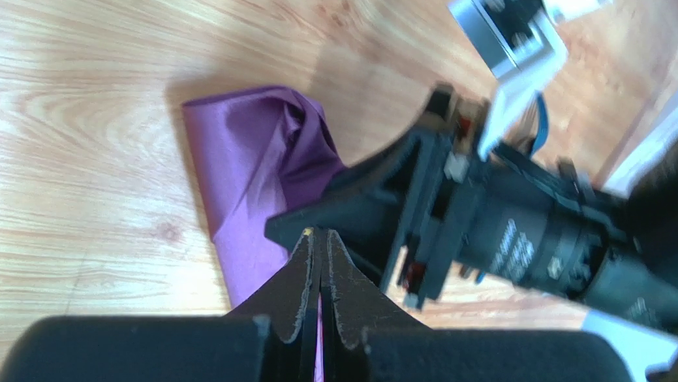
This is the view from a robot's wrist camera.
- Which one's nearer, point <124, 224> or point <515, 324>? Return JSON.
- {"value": "point <124, 224>"}
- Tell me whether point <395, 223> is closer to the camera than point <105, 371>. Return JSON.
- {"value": false}
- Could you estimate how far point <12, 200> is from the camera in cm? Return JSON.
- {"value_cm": 19.4}
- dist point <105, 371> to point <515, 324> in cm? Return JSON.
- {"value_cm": 63.7}
